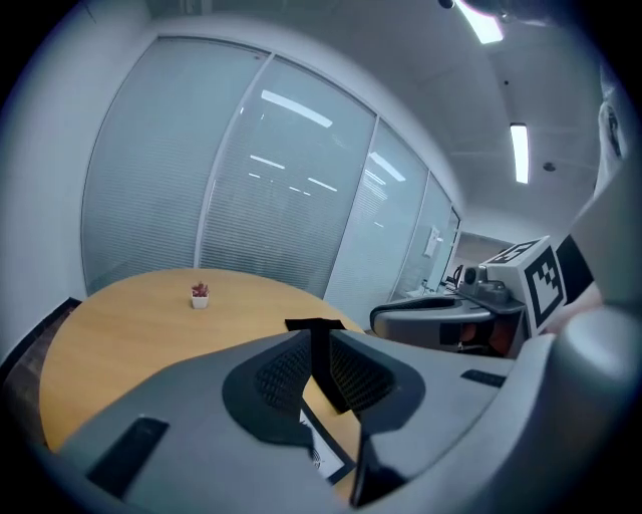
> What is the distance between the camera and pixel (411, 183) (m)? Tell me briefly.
Approximately 1.67 m.
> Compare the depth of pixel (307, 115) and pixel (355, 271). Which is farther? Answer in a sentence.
Pixel (355, 271), it's more distant.
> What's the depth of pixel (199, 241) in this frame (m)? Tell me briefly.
Close to 0.87 m.
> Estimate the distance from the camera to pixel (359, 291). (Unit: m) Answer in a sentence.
The camera is 1.71 m from pixel (359, 291).
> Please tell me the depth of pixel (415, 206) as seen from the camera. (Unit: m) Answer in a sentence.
It's roughly 1.81 m from the lens.
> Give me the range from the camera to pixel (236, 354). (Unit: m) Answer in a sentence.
That's 0.06 m.
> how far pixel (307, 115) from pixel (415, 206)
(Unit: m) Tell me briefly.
About 1.70 m.
